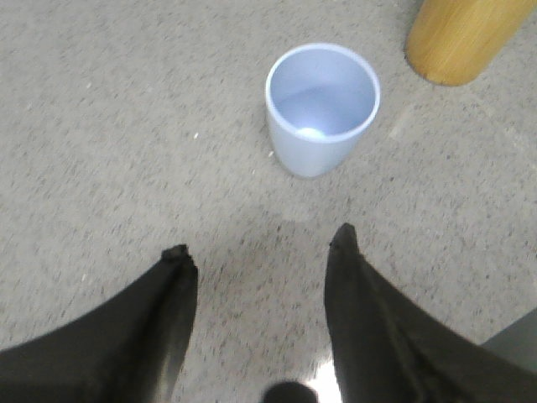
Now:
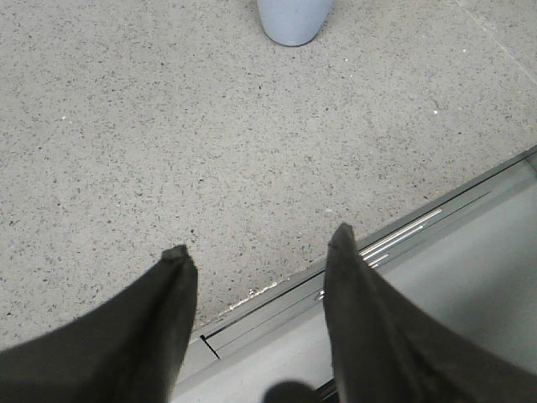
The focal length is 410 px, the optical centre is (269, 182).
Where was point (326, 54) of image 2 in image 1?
[346, 185]
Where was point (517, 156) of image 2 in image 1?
out of view
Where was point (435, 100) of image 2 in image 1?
[461, 238]
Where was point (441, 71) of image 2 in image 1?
[468, 201]
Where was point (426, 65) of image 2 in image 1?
[452, 194]
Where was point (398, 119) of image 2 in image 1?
[424, 263]
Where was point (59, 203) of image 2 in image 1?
hidden
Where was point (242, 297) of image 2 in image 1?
out of view
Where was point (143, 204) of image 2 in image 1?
hidden
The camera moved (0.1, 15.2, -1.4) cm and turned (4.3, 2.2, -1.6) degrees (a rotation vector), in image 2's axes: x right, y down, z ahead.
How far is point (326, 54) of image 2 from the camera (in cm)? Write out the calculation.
In image 1: (346, 185)
Lens distortion: small
Corrected for the turn = (346, 185) rotated by (-4.3, -2.2, 1.6) degrees = (330, 218)
Disparity in y = 218 - 54 = 164 px
Pixels from centre = 218 - 182 = 36 px
Depth = (focal length × move down - pixels from centre × move ahead) / disparity = (410 × 15.2 - 36 × (-1.4)) / 164 = (6232 - (-50.4)) / 164 = 6282.4 / 164 = 38.3 cm
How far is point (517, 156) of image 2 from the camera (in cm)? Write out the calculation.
In image 1: out of view, so can't triangulate
Depth ≈ 35.2 cm
